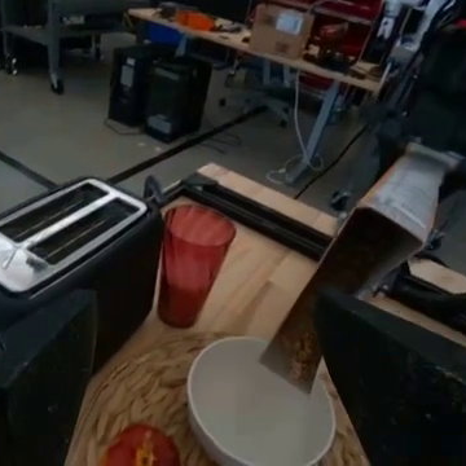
Question: To move the toaster closer to the middle of the picture, which way would it have to go, left or right?
Answer: right

Question: If you stood in front of the camera looking at it, would the toaster be on your right?
Answer: yes

